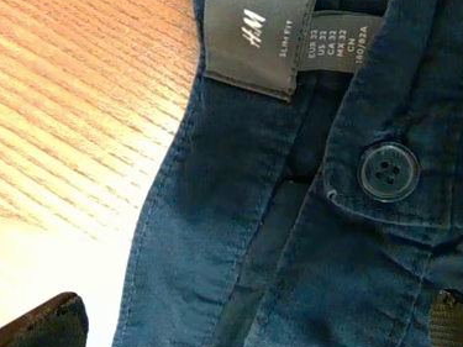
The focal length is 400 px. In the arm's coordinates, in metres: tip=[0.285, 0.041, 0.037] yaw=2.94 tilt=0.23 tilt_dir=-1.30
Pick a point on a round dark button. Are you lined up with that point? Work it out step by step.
Round dark button: at (389, 171)
Going straight down, the gripper lands at: (268, 241)
Error right in the picture ≈ 0.036 m
Error up in the picture ≈ 0.027 m
Picture right, in the arm's axes = (cos(yaw), sin(yaw)) = (cos(2.94), sin(2.94)) = (-0.980, 0.200)
Picture up, in the arm's axes = (-sin(yaw), cos(yaw)) = (-0.200, -0.980)
Move = error right · picture right + error up · picture up = 0.036 · (-0.980, 0.200) + 0.027 · (-0.200, -0.980) = (-0.041, -0.019) m
Target = tip + move = (0.285, 0.041) + (-0.041, -0.019) = (0.244, 0.022) m
Length of the move = √((-0.041)² + (-0.019)²) = 0.045 m
Lined up (within 0.02 m)? 0.045 ≥ 0.02, so no
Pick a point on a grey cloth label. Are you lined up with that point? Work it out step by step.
Grey cloth label: at (258, 33)
Going straight down, the gripper lands at: (268, 241)
Error right in the picture ≈ -0.003 m
Error up in the picture ≈ 0.066 m
Picture right, in the arm's axes = (cos(yaw), sin(yaw)) = (cos(2.94), sin(2.94)) = (-0.980, 0.200)
Picture up, in the arm's axes = (-sin(yaw), cos(yaw)) = (-0.200, -0.980)
Move = error right · picture right + error up · picture up = -0.003 · (-0.980, 0.200) + 0.066 · (-0.200, -0.980) = (-0.010, -0.065) m
Target = tip + move = (0.285, 0.041) + (-0.010, -0.065) = (0.275, -0.024) m
Length of the move = √((-0.010)² + (-0.065)²) = 0.066 m
Lined up (within 0.02 m)? 0.066 ≥ 0.02, so no
